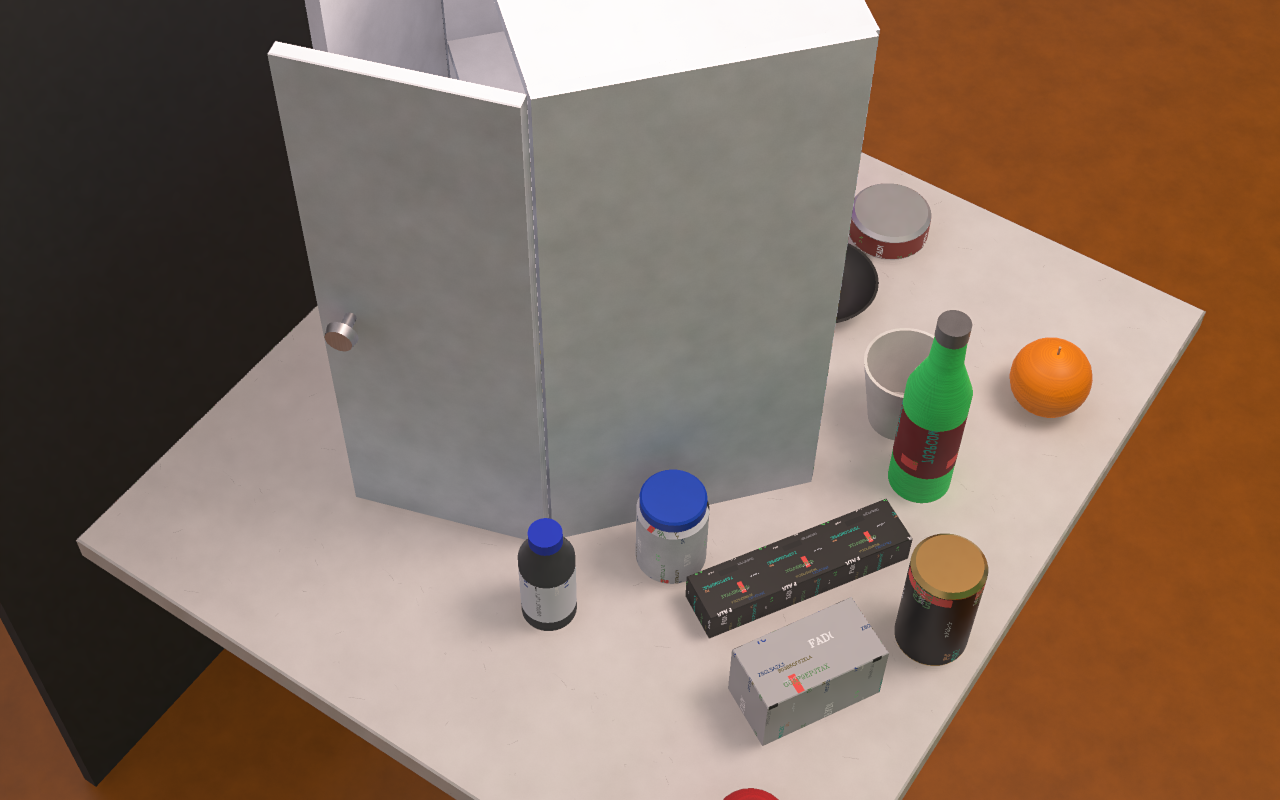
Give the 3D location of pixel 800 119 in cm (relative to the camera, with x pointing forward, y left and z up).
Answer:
(134.6, -11.9, 20.7)

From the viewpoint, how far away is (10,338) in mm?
1788

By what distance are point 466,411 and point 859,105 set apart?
17.27 inches

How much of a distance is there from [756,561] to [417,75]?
590 mm

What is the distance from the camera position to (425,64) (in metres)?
1.677

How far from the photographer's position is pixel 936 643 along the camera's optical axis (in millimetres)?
1588

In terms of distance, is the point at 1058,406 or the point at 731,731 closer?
the point at 731,731

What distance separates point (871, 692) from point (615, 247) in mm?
477

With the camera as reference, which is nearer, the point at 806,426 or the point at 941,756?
the point at 806,426

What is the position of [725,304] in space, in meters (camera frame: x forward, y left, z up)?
(1.494, -0.070, 0.078)

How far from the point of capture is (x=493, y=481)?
1635 mm

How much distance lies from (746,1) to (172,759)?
145.8cm

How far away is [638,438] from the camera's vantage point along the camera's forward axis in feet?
5.281

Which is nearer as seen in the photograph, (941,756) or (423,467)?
(423,467)

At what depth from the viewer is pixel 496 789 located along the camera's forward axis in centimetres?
154.8

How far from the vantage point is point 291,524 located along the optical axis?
5.604 feet

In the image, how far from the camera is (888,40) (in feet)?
10.561

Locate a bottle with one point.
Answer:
(547, 576)
